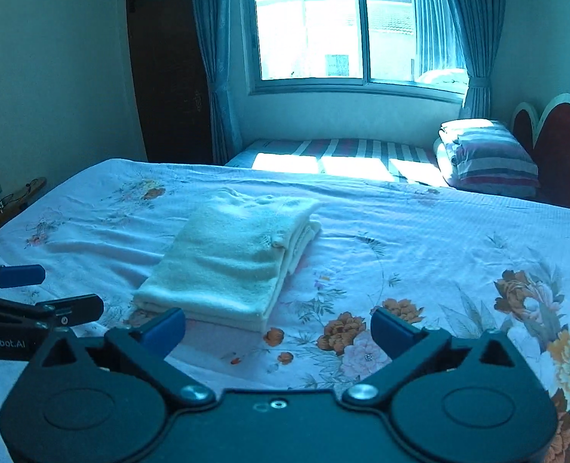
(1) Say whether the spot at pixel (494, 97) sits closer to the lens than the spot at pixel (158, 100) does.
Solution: Yep.
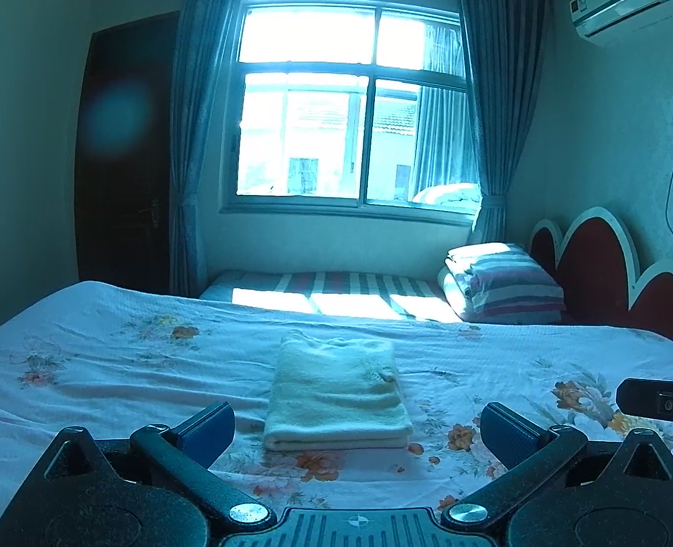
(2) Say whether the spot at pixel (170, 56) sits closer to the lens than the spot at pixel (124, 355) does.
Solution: Nope.
